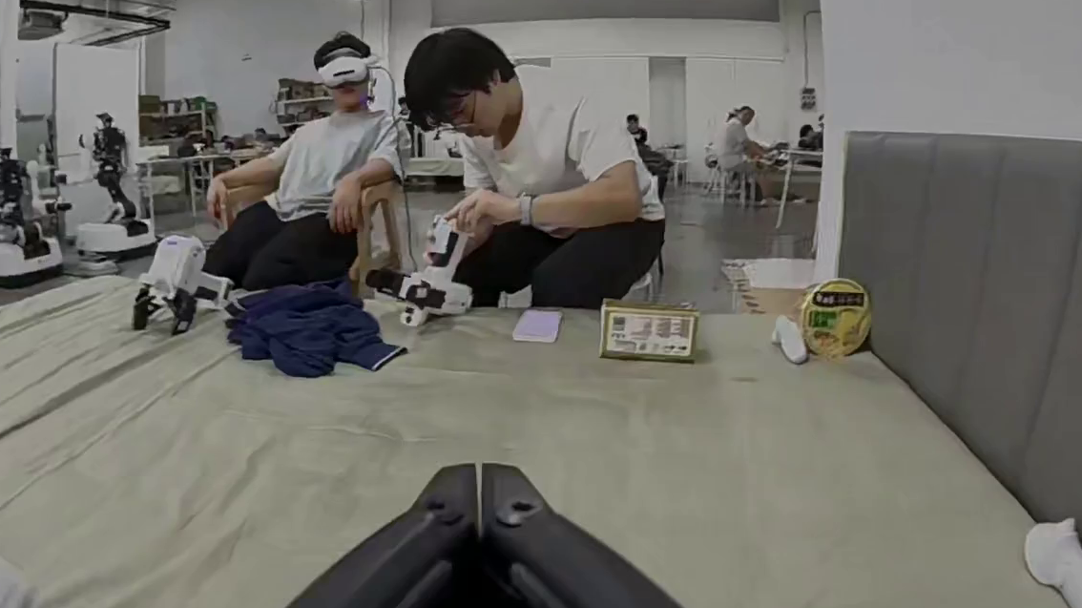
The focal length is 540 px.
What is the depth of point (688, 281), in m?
3.131
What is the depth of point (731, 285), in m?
2.932
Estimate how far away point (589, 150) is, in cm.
114.6
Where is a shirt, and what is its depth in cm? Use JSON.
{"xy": [339, 142], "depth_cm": 179.0}
